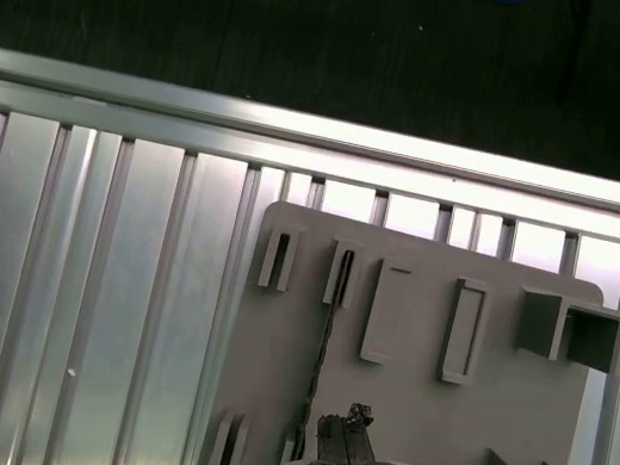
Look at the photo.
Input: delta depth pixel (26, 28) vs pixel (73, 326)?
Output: about 82.1 cm
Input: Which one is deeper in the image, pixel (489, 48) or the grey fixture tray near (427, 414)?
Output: pixel (489, 48)
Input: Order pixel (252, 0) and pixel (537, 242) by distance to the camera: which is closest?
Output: pixel (537, 242)
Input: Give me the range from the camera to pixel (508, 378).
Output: about 27.5 cm
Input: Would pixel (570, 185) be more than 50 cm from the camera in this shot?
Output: no
